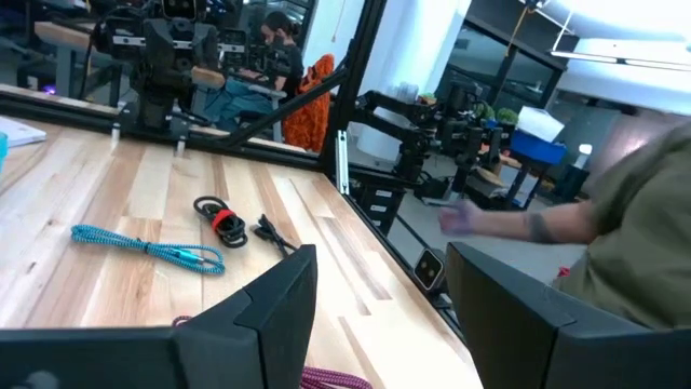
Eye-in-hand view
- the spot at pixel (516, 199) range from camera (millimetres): 3979
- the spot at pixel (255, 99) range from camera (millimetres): 2551
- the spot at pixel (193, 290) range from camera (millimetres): 338
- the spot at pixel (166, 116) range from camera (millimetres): 652
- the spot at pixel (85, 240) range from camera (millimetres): 347
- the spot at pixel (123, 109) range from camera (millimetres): 708
